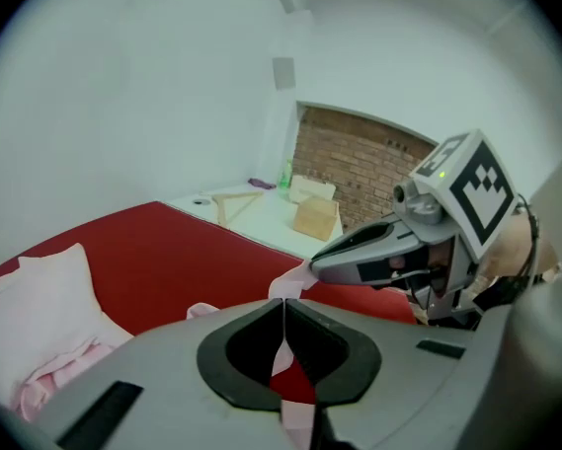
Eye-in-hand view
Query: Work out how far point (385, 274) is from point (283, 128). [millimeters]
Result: The distance is about 1104 millimeters.
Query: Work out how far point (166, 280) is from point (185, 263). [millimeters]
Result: The distance is about 46 millimeters.
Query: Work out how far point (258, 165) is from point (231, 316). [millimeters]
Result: The distance is about 1066 millimeters.
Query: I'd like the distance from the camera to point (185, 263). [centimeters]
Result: The depth is 23.1 centimeters.
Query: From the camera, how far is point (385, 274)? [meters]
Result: Point (385, 274) sits about 0.103 meters away.
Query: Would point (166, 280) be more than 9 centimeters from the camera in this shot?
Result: yes
